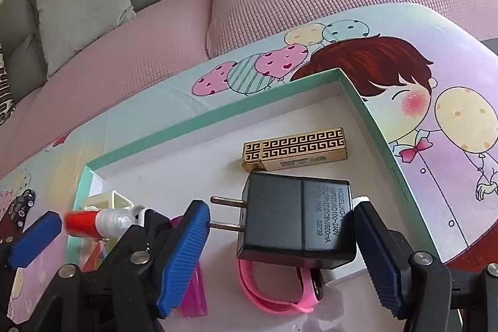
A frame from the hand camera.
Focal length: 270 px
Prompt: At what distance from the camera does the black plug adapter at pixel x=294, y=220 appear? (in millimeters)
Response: 111 millimeters

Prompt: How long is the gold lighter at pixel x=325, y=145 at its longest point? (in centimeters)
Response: 8.0 centimeters

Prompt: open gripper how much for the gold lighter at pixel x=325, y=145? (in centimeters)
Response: 2.5 centimeters

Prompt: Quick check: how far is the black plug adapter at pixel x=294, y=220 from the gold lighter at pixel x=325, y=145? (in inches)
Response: 3.6 inches

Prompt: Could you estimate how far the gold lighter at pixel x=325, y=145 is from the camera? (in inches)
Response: 7.6 inches

